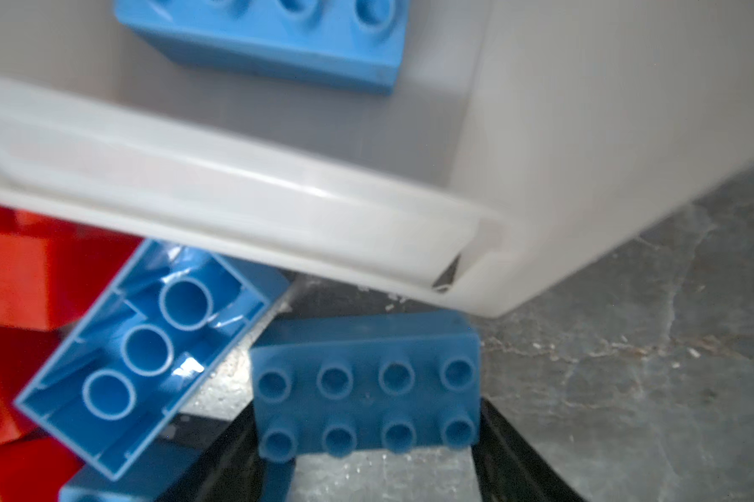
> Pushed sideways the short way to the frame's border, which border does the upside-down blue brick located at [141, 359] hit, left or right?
left
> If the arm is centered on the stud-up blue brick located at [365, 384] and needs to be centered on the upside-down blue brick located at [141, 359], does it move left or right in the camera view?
left
